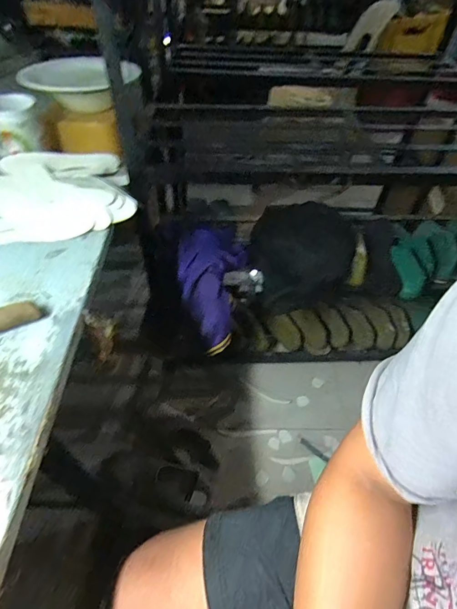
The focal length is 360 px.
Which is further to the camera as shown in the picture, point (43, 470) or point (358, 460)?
point (43, 470)

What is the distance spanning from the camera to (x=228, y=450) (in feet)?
3.135

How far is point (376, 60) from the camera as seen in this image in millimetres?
1098

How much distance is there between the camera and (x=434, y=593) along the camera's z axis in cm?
29.5

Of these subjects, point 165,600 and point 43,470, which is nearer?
point 165,600

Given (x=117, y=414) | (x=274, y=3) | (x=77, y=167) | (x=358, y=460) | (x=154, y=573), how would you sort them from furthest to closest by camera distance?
(x=274, y=3)
(x=117, y=414)
(x=77, y=167)
(x=154, y=573)
(x=358, y=460)

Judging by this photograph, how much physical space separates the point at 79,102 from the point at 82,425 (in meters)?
0.746

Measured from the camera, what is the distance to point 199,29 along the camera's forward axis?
1855mm

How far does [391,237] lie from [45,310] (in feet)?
2.815

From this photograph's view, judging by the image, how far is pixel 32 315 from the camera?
433 mm

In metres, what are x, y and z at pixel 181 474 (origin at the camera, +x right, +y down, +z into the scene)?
(-0.114, 0.415, 0.872)

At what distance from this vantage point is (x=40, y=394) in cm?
38.5

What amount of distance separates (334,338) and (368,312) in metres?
0.141

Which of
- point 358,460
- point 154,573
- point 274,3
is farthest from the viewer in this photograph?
point 274,3

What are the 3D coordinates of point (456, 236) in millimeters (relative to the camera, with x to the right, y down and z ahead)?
(589, -176, 920)

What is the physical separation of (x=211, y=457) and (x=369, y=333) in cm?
59.4

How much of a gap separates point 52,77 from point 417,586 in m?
0.927

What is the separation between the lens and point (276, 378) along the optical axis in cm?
108.9

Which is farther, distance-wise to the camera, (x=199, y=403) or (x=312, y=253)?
(x=199, y=403)

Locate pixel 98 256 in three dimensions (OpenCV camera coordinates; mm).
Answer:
(-195, -71, 532)

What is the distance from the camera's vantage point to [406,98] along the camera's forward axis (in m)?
1.029

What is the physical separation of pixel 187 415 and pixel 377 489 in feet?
2.352

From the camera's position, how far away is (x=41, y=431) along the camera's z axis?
36.1 cm
